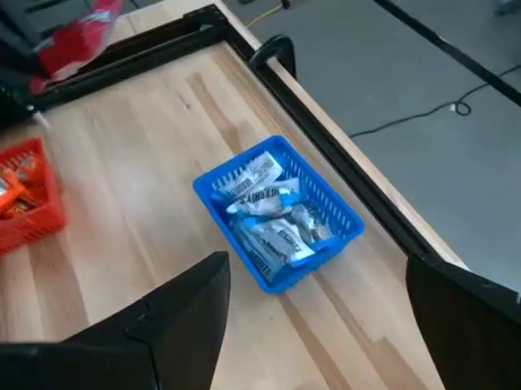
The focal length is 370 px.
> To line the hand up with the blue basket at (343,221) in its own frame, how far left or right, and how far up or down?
Right by 4.3 centimetres, down by 9.1 centimetres.
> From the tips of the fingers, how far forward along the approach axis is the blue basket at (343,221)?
About 24.5 centimetres.
